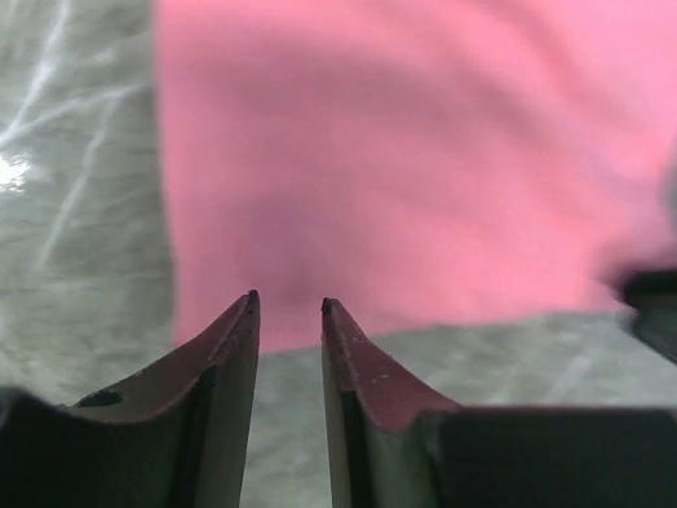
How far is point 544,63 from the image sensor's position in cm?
18.3

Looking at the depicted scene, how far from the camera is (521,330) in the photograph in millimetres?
250

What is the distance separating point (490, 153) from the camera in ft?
0.622

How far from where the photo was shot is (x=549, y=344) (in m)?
0.262

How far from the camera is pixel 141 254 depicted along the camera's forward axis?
164 mm

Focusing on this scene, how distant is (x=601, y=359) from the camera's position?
285 mm

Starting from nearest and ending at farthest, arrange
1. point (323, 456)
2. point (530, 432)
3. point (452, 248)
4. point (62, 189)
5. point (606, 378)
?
point (530, 432), point (62, 189), point (452, 248), point (323, 456), point (606, 378)

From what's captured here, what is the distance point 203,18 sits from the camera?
14.0cm

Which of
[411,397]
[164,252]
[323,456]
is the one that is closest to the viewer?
[411,397]

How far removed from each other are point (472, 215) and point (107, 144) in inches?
5.18

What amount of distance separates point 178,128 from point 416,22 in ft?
0.269

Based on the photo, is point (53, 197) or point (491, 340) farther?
point (491, 340)

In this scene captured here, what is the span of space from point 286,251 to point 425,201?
5.5cm

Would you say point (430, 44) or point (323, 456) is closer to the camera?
point (430, 44)

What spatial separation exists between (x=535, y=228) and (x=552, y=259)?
1.9cm

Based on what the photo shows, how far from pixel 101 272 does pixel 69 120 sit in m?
0.049

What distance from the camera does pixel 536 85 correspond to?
0.185 m

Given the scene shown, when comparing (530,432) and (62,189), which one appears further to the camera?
(62,189)

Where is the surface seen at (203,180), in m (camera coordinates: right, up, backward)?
(-0.043, 0.023, -0.159)

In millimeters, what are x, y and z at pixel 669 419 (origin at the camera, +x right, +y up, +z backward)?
(22, -11, -35)

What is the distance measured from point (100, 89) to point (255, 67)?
4.5 cm

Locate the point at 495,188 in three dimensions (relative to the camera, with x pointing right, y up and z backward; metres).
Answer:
(0.060, 0.025, -0.196)

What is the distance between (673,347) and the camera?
179mm
